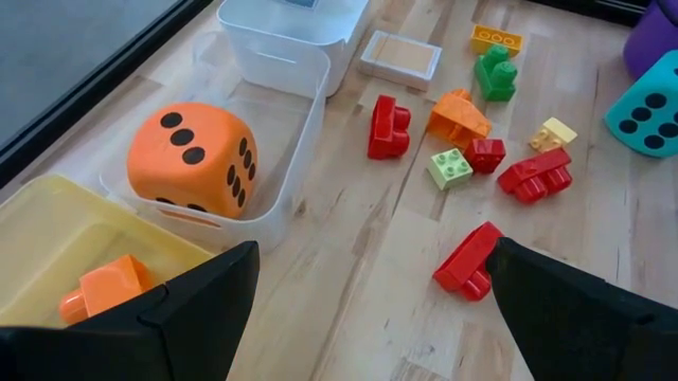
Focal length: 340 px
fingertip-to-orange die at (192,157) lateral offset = 12.3 centimetres left
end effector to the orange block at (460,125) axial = 26.6 centimetres
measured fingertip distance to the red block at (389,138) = 25.0 centimetres
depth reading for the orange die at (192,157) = 25.7 centimetres
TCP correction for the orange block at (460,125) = 11.3 centimetres right, then 0.0 centimetres up
